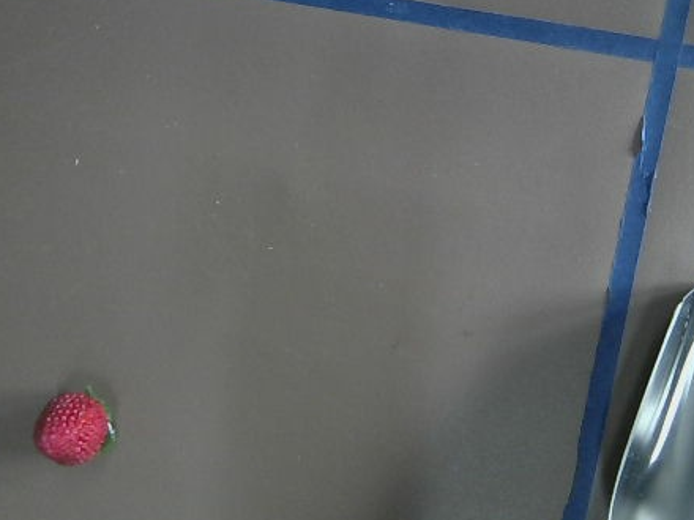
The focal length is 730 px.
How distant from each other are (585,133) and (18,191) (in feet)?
0.87

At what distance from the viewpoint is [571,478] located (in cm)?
32.5

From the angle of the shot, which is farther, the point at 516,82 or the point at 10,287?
the point at 10,287

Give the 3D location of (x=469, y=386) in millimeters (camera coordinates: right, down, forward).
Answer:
(55, 57, 329)

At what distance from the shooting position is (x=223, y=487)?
0.35 meters

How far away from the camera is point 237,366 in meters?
0.35

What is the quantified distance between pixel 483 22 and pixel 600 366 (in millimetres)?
160

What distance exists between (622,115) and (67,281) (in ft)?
0.87

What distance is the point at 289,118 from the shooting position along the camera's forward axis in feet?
1.09

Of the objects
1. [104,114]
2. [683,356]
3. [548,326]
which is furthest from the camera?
[104,114]

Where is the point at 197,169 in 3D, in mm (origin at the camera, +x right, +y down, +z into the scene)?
(-69, -42, 340)

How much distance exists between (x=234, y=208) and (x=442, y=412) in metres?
0.13

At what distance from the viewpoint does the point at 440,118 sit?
0.32 m

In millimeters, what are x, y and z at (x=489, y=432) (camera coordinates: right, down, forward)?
(64, 77, 329)

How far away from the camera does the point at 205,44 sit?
33.4 centimetres

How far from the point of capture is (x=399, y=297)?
33.0cm

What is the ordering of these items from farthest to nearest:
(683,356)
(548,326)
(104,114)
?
(104,114) → (548,326) → (683,356)

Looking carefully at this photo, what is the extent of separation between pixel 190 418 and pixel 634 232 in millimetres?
220

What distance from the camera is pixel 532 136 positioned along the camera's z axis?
31.4cm

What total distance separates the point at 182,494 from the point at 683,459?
225 mm

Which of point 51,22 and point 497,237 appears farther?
point 51,22

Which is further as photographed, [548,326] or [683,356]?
[548,326]

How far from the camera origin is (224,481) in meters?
0.35
